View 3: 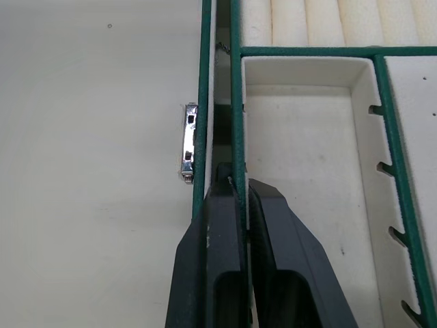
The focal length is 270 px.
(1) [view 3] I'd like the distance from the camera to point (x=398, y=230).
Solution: 9.2 cm
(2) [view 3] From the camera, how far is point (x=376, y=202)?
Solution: 10.3 cm
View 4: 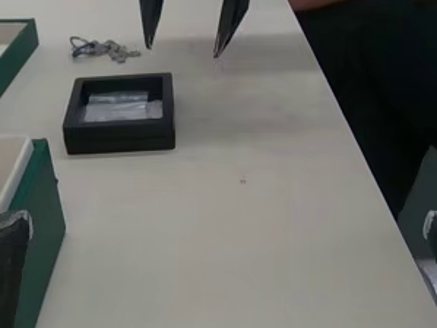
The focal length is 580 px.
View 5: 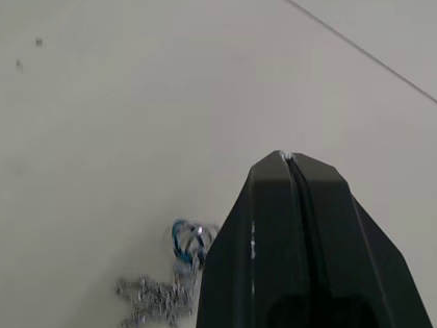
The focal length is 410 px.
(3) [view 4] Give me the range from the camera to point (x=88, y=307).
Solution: 25.1 cm
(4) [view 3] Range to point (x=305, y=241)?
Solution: 6.5 cm
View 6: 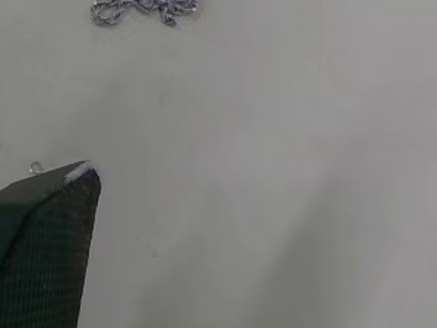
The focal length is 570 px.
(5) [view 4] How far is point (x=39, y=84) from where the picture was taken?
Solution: 43.1 cm
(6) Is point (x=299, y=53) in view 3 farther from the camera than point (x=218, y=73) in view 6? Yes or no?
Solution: No
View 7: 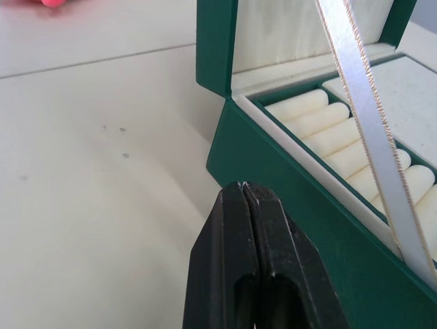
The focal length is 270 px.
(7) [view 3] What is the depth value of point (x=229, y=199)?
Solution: 7.2 cm
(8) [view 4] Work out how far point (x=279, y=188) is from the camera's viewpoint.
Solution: 31.9 cm
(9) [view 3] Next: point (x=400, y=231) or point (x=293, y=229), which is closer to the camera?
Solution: Point (x=293, y=229)
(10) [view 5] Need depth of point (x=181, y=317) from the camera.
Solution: 17.8 cm
